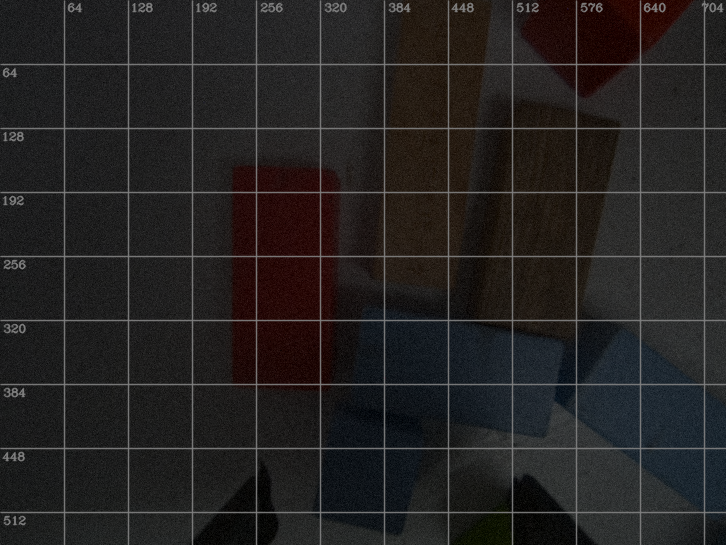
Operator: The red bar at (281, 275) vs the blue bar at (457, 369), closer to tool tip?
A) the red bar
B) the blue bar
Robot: B)
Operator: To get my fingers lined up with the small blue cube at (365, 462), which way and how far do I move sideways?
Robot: 0.007 m left.
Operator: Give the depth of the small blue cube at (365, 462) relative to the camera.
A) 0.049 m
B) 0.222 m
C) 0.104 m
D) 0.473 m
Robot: C)
